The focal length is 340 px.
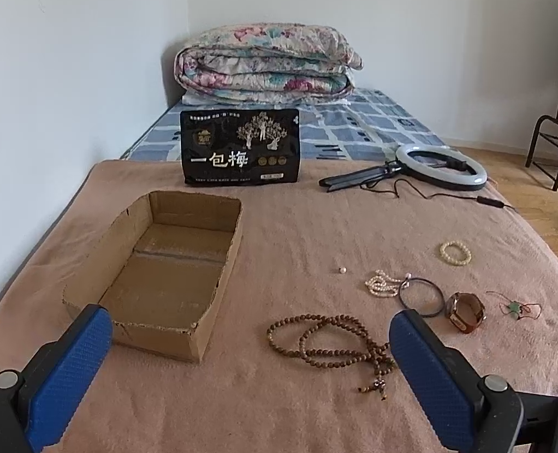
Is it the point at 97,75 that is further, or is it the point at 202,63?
the point at 202,63

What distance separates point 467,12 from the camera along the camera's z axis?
1.443 m

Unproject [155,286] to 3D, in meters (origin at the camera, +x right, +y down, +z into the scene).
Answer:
(-0.164, 0.081, 0.426)

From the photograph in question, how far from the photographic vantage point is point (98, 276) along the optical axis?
0.390 meters

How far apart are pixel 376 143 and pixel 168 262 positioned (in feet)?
2.427

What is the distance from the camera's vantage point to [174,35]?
1.274 metres

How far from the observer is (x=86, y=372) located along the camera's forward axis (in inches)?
3.41

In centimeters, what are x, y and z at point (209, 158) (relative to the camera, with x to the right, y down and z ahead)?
(-13.4, -13.4, 64.0)

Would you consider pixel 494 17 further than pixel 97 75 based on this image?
Yes

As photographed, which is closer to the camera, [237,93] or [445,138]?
[237,93]

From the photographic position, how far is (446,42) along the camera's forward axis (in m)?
1.555

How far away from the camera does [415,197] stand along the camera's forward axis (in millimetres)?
666

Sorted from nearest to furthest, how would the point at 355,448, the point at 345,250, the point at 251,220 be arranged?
the point at 355,448
the point at 345,250
the point at 251,220

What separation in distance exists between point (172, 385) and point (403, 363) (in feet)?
0.947

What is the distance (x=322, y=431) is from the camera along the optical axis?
0.281 m

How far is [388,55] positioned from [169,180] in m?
1.513

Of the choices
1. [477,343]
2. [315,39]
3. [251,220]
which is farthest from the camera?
[315,39]

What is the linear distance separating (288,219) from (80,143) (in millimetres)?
485

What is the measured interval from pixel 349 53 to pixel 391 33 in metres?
0.631

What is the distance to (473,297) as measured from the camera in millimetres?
407

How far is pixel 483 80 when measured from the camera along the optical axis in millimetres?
1672

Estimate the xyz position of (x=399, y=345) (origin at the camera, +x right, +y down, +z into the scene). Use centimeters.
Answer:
(4.2, 4.1, 10.6)

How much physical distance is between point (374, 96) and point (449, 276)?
130.9 centimetres
